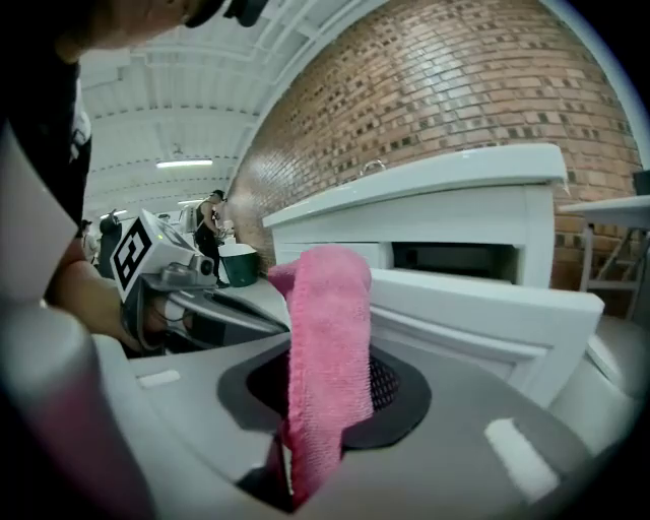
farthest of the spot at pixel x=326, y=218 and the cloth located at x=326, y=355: the spot at pixel x=326, y=218
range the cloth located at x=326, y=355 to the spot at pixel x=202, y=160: 4.12 metres
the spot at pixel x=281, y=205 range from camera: 1.68 metres
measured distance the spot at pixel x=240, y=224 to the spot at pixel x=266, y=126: 2.61 metres
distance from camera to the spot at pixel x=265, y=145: 1.82 metres
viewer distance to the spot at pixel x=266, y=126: 1.72 metres
